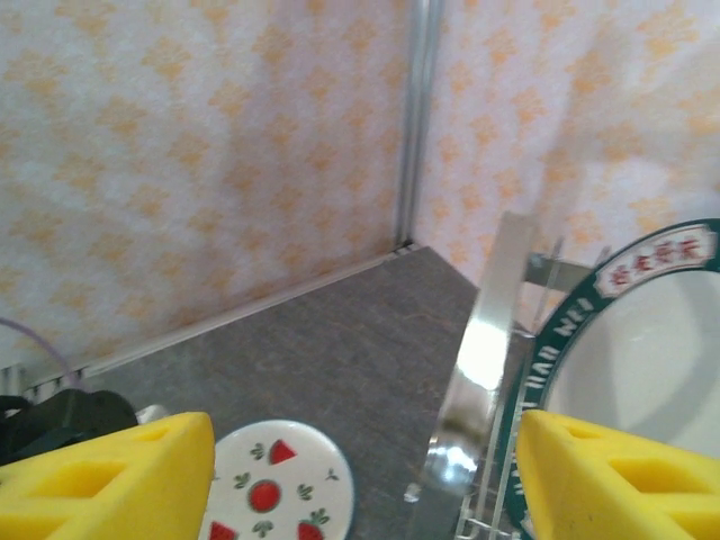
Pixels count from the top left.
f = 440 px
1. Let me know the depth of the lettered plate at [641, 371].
21.5 cm or so.
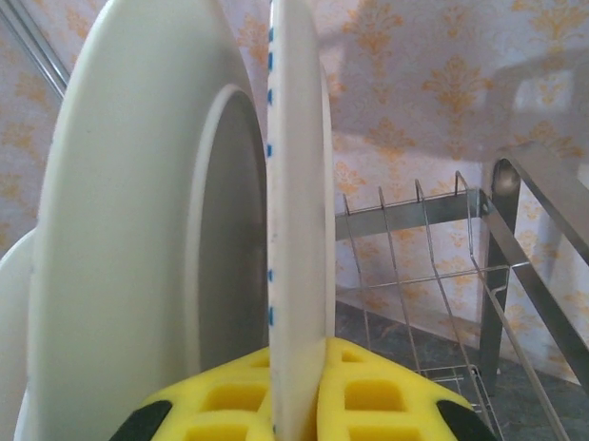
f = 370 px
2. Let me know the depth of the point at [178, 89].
9.3 cm or so.
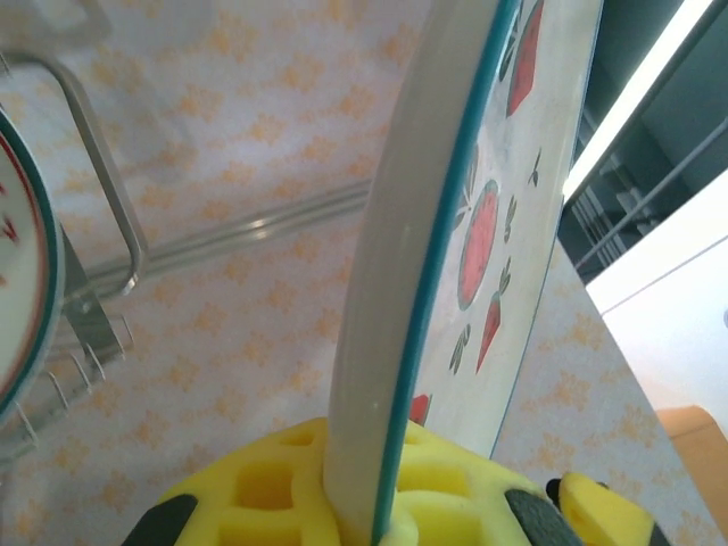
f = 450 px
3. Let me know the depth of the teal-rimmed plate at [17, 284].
15.0 cm or so.
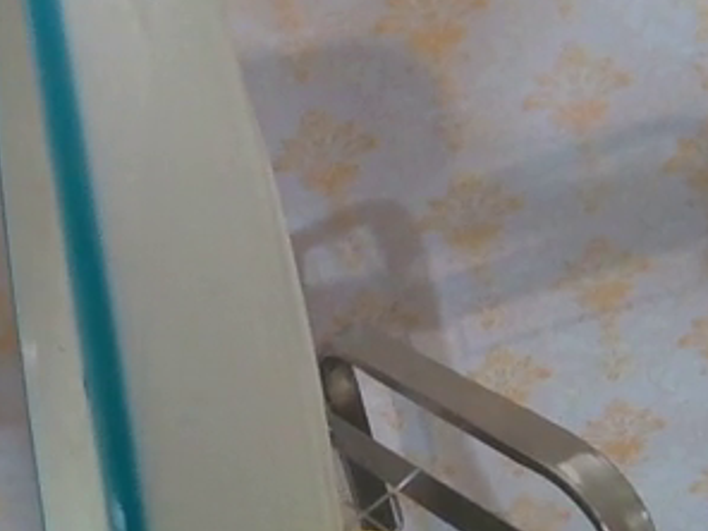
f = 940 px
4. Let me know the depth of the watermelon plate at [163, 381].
4.8 cm or so.
